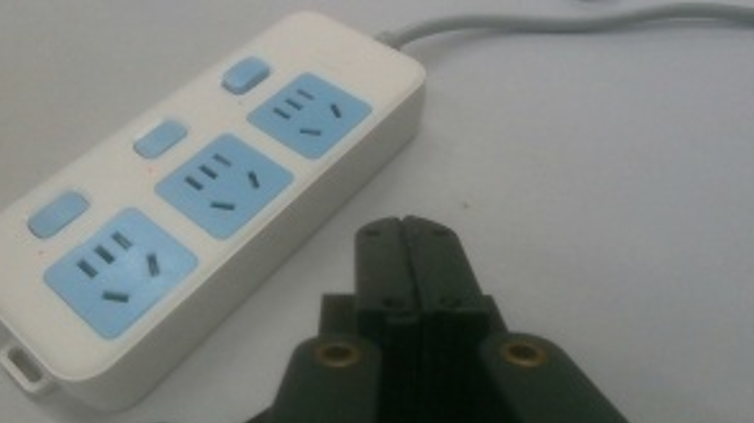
- How long is the power strip in actual size? No need to be exact.
- 18 cm
